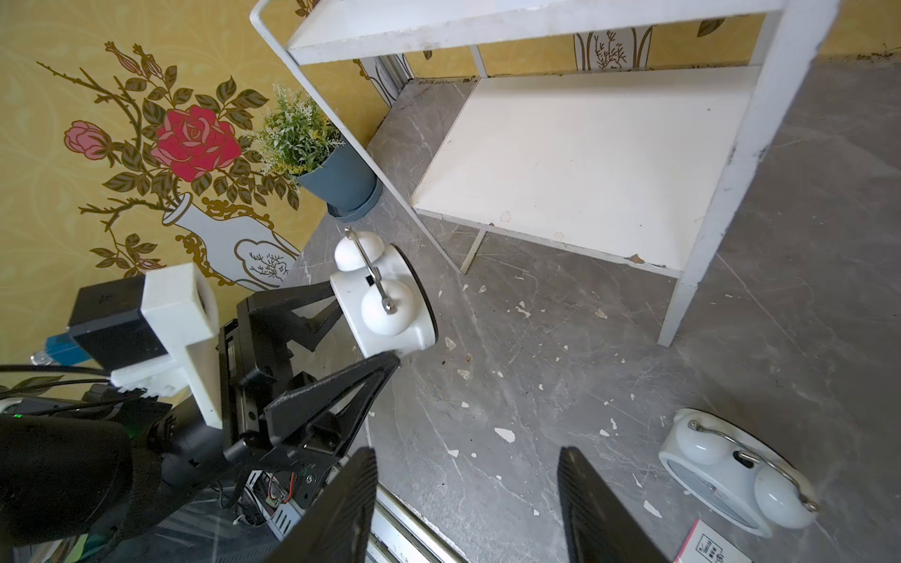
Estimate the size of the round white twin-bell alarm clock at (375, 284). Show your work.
Physical size ~ 9.2 cm
Endpoints: (349, 227), (407, 353)
Size in pixels = sqrt((407 - 349)**2 + (353 - 227)**2) = 139 px
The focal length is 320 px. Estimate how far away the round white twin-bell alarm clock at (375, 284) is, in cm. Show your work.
Depth = focal length * physical size / size in pixels = 320 * 9.2 / 139 = 21.2 cm
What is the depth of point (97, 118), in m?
0.470
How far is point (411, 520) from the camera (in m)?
0.383
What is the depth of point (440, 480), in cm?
38.9
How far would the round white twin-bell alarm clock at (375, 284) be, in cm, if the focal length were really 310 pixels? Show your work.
Depth = focal length * physical size / size in pixels = 310 * 9.2 / 139 = 20.5 cm
